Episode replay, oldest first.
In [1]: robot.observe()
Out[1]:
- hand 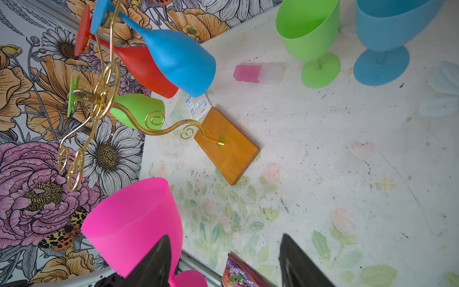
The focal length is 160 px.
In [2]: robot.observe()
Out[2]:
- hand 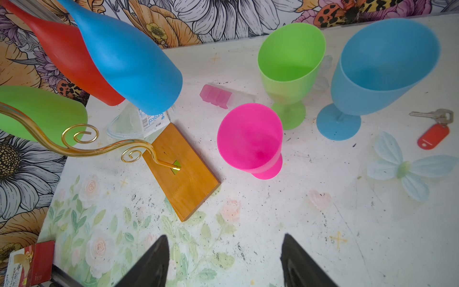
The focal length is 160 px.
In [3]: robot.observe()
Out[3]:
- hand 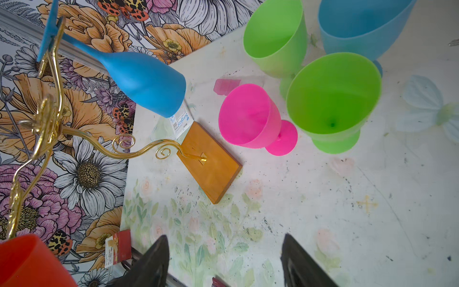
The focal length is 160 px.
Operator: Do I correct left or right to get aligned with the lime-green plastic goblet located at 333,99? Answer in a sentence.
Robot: Horizontally, the lime-green plastic goblet located at 333,99 is offset from the gripper to the right.
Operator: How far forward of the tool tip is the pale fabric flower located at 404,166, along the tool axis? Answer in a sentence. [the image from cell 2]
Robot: The axial distance from the jaws to the pale fabric flower located at 404,166 is 6.8 inches.
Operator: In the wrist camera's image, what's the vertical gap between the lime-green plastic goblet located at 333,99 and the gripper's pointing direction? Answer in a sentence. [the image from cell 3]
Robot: For the arm to point straight at the lime-green plastic goblet located at 333,99, its up/down shift in the gripper's own frame is 1.8 inches up.
